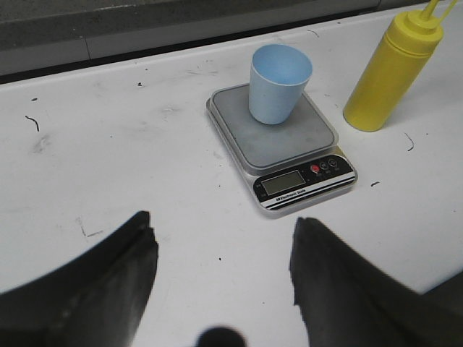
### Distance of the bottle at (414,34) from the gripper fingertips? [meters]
0.416 meters

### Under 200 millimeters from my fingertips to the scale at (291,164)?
No

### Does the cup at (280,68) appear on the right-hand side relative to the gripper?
Yes

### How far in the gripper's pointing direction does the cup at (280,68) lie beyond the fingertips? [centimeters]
37.1 centimeters

